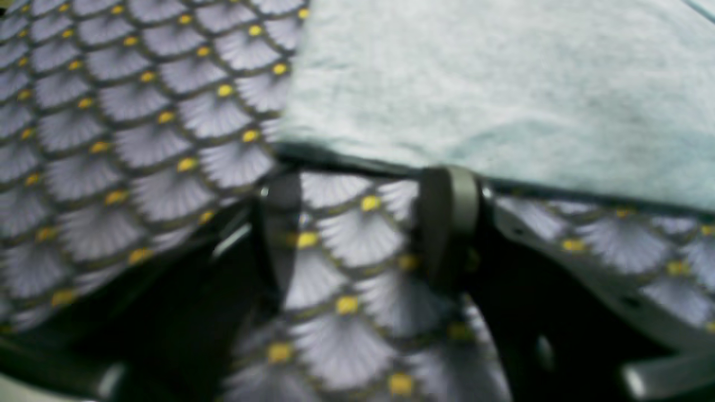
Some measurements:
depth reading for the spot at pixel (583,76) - 14.6 centimetres
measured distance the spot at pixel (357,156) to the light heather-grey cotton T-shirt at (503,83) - 8.0 centimetres
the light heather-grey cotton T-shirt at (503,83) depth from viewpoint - 14.5 centimetres
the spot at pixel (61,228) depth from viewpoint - 11.9 centimetres
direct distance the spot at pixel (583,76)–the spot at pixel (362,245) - 13.6 centimetres
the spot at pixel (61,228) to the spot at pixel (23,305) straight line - 3.0 centimetres
